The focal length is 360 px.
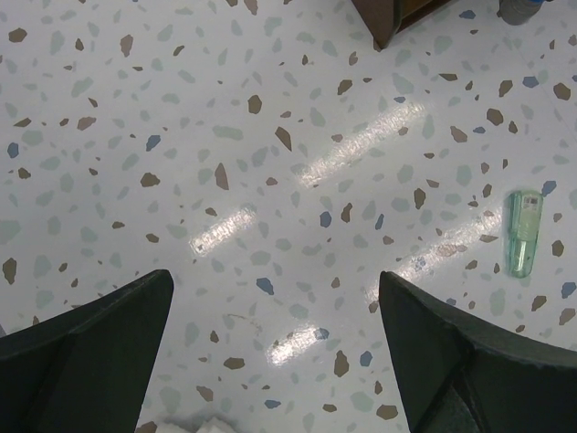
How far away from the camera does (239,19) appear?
1.180 ft

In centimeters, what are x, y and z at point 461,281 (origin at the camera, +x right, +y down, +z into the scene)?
(17.3, 6.5, 35.1)

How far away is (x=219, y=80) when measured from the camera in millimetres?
360

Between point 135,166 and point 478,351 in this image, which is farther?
point 135,166

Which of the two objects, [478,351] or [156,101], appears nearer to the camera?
[478,351]

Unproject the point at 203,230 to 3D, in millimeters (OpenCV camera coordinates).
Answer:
(-86, 14, 360)

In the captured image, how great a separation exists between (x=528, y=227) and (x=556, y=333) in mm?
114

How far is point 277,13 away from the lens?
358mm

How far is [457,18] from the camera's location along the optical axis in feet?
1.16

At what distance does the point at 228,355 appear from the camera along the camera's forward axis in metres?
0.36

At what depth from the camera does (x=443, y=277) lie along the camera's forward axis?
1.155 feet

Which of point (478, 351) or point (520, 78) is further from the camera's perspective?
point (520, 78)

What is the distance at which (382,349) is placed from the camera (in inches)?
13.93

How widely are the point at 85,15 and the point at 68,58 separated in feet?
0.16

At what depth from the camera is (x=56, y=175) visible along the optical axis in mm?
365

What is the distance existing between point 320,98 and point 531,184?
0.749 ft

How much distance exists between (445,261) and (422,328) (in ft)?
0.92

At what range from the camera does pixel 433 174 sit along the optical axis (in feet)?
1.16

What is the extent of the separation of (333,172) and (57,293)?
308mm

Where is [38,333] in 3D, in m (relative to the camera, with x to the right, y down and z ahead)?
(-0.057, 0.027, 0.082)

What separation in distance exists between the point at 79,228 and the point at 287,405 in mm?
277
